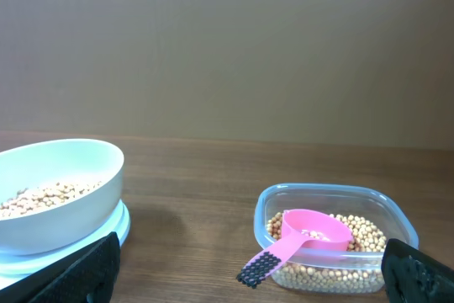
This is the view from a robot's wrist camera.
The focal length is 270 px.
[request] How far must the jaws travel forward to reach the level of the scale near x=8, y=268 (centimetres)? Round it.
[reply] The forward distance from the fingertips along the gripper's axis to the scale near x=8, y=268 is 12cm.
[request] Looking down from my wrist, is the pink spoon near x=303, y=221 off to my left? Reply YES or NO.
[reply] NO.
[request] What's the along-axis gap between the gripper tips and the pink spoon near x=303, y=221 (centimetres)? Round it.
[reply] Looking down the gripper's axis, the fingertips are behind the pink spoon near x=303, y=221 by 19cm.
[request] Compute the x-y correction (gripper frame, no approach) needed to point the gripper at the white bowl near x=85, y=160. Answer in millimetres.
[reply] The alignment correction needed for the white bowl near x=85, y=160 in the gripper's frame is 231mm to the left and 95mm down.
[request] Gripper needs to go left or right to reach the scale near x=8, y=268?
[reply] In this image, the scale near x=8, y=268 sits on the gripper's left.
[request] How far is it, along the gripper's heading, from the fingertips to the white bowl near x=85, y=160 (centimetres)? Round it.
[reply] The white bowl near x=85, y=160 lies ahead of the gripper tips, along the gripper axis, by 26cm.
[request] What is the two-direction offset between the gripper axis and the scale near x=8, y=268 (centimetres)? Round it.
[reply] To center the scale near x=8, y=268 on the tool axis, the gripper moves 23cm to the left and 14cm down.
